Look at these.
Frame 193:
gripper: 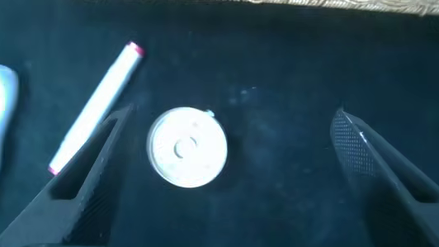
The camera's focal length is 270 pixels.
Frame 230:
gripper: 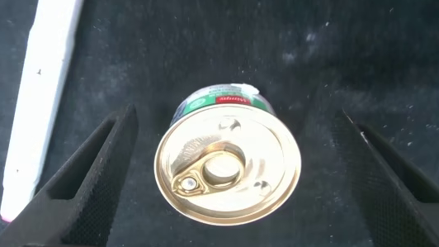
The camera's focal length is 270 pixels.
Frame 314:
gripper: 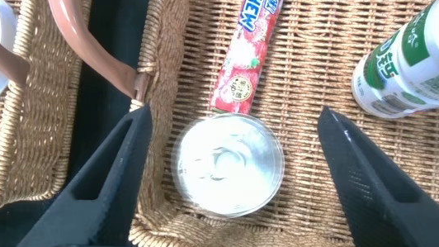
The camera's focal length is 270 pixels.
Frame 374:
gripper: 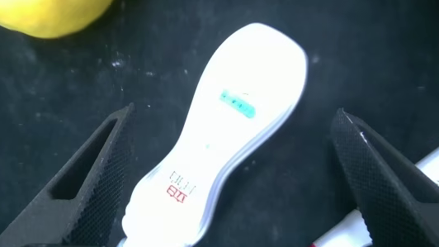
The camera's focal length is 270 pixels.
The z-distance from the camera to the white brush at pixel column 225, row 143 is 126 mm.
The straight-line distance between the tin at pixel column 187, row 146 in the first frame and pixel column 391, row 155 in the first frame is 156 mm.
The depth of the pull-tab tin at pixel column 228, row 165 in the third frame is 176 mm.
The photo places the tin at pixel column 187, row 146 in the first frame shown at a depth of 224 mm.
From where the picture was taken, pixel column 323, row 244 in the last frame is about 146 mm away.
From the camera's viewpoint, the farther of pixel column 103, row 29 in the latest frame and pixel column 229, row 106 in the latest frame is pixel column 103, row 29 in the latest frame.
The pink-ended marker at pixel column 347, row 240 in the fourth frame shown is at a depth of 142 mm.
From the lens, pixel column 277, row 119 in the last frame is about 129 mm away.
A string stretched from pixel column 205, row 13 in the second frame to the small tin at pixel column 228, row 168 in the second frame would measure 70 mm.
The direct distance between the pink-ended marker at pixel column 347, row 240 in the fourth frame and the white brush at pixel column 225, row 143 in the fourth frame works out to 86 mm.
